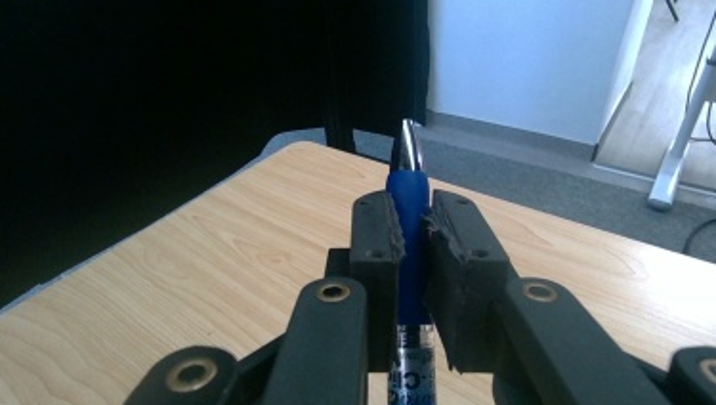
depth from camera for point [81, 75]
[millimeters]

Roughly 810 mm.

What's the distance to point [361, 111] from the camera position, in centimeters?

156.4 cm, roughly.

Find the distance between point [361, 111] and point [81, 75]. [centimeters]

Around 93.5 cm, point to point.

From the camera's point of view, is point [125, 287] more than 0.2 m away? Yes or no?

yes

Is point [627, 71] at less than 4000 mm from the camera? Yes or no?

yes

